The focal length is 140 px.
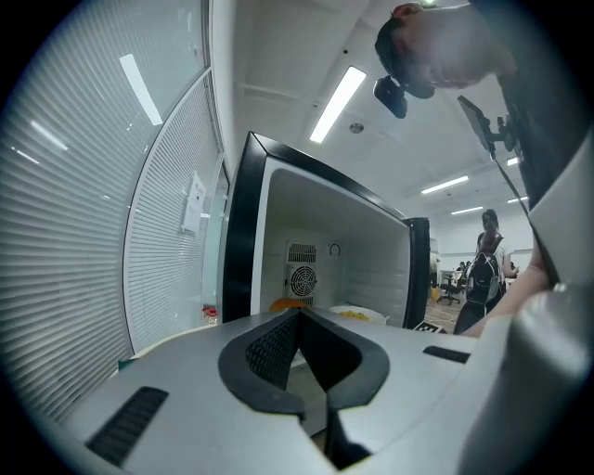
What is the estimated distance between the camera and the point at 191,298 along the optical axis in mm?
1103

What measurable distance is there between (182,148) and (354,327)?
47.61 inches

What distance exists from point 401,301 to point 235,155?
271.9 centimetres

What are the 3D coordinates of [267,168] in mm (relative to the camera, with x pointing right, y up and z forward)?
(-27, 64, 116)

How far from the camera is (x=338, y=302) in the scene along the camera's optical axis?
441 millimetres

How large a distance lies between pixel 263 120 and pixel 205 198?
6.073 feet

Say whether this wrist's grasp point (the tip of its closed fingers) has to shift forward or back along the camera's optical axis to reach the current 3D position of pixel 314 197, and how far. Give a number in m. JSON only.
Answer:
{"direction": "forward", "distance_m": 0.071}

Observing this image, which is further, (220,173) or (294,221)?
(220,173)

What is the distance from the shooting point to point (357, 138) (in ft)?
7.543

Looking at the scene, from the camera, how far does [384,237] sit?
0.357 metres

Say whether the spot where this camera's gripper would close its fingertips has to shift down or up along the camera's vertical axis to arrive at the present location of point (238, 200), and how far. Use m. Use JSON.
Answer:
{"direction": "up", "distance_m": 0.083}

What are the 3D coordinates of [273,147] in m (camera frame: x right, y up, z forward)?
(-0.023, 0.088, 0.120)

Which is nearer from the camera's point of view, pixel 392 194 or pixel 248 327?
pixel 248 327

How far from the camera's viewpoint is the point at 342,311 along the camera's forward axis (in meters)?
0.376

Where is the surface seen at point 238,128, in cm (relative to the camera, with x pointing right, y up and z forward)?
(-95.4, 181.5, 183.4)

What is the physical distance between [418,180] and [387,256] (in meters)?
4.453

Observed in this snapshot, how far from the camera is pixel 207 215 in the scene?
1436 mm

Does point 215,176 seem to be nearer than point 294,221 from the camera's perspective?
No

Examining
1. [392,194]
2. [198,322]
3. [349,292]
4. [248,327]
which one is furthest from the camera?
[392,194]

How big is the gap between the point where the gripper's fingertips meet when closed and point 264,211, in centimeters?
8.4

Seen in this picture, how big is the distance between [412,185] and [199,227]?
16.358ft

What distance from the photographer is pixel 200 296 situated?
1.343m

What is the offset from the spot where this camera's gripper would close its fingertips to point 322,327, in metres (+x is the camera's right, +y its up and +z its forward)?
(0.008, -0.003, -0.031)

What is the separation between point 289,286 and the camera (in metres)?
0.345

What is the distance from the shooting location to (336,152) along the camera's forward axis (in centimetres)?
270.3

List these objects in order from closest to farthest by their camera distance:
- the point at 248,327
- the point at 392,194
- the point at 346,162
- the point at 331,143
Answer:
the point at 248,327, the point at 331,143, the point at 346,162, the point at 392,194

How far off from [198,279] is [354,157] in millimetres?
3590
